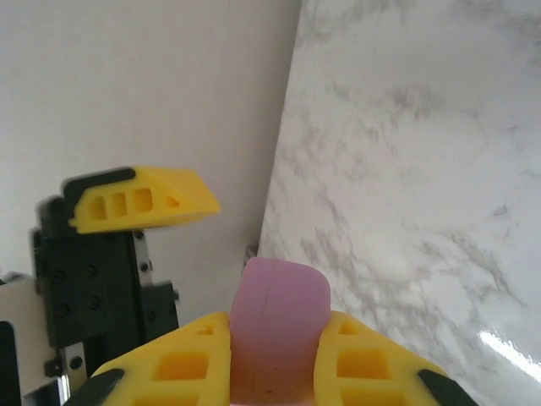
(1) distance camera pixel <154, 156>
No need to be exact. Reply in plain English.
Solution: Seen from the camera, pixel <154, 156> lies at a depth of 66cm.
(2) distance camera pixel <172, 200>
No need to be exact. Reply in plain English.
Solution: Seen from the camera, pixel <172, 200> lies at a depth of 14cm.
(3) distance camera pixel <376, 134>
No need to be exact. Reply in plain English.
Solution: Seen from the camera, pixel <376, 134> lies at a depth of 43cm.
(4) distance camera pixel <368, 175>
No need to be exact. Reply in plain English.
Solution: Seen from the camera, pixel <368, 175> lies at a depth of 44cm.
